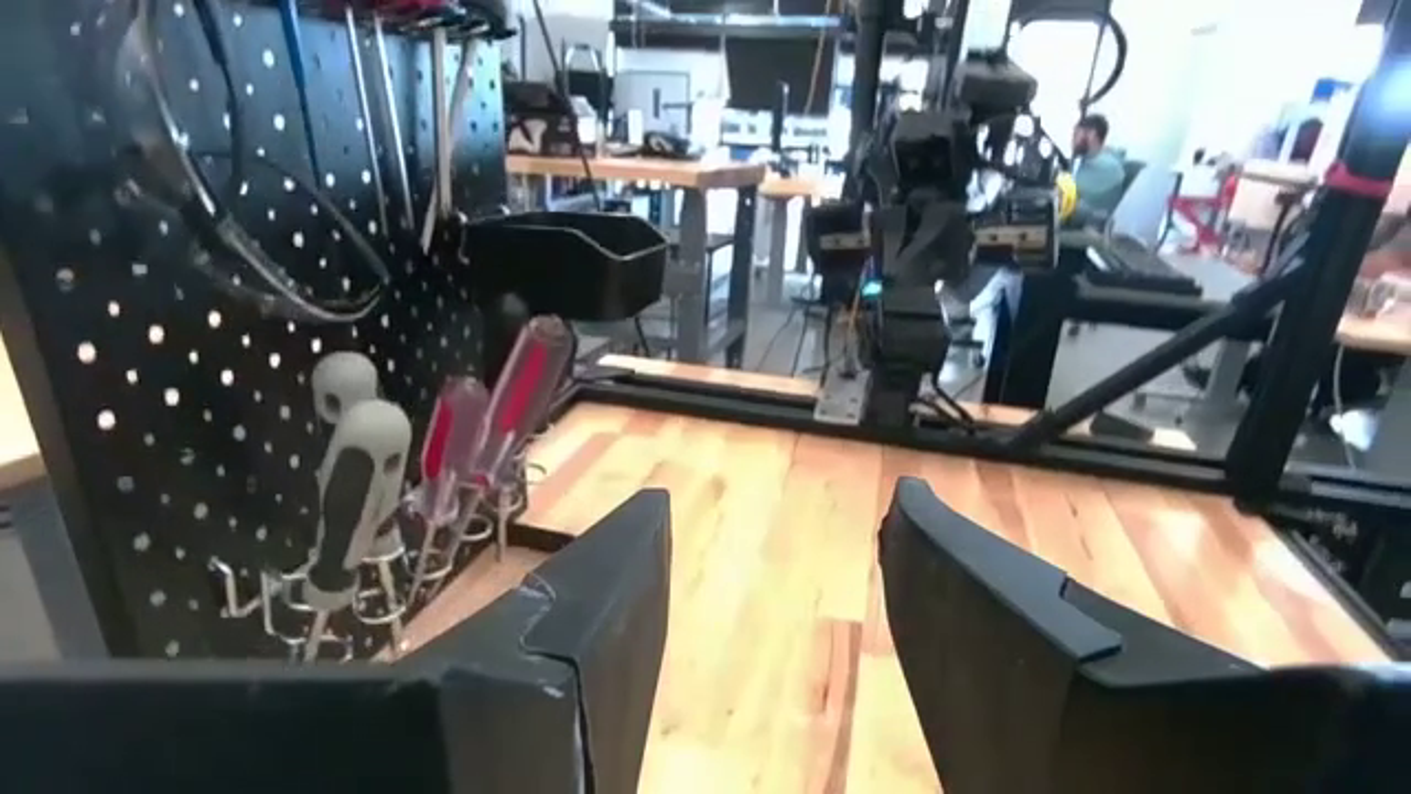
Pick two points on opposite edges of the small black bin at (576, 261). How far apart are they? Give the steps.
True size ≈ 12.1 cm
Edge pixels: (469, 262), (661, 270)
Size in pixels = sqrt((661 - 469)^2 + (270 - 262)^2) = 192 px
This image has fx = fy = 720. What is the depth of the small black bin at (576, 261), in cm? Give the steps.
Depth = focal length * true size / size in pixels = 720 * 12.1 / 192 = 45.4 cm
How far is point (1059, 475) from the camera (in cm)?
74.9
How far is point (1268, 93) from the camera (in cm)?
361.7
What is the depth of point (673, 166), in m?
2.266
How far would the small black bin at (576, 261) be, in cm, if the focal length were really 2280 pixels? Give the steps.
Depth = focal length * true size / size in pixels = 2280 * 12.1 / 192 = 143.7 cm
